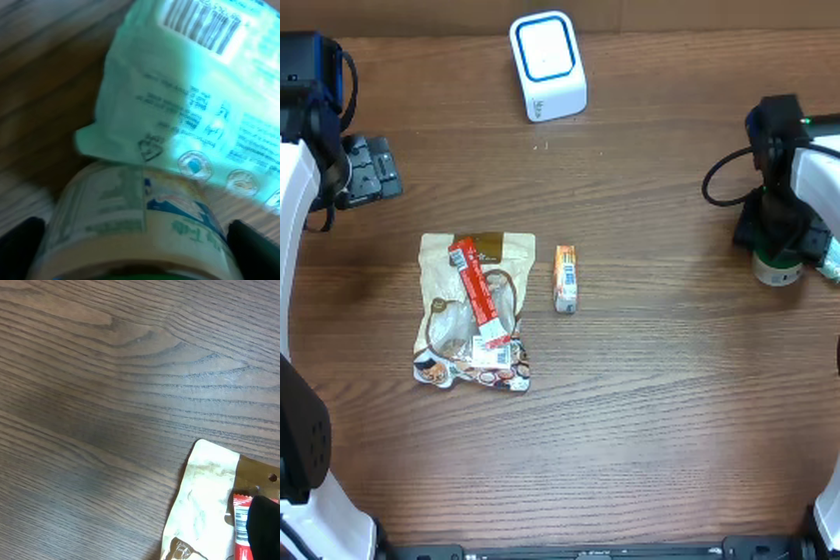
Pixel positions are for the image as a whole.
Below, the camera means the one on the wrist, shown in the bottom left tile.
1. For alignment with the beige snack bag at [203, 506], what lateral step should the arm take? Tell me briefly.
Roughly 91 mm right.
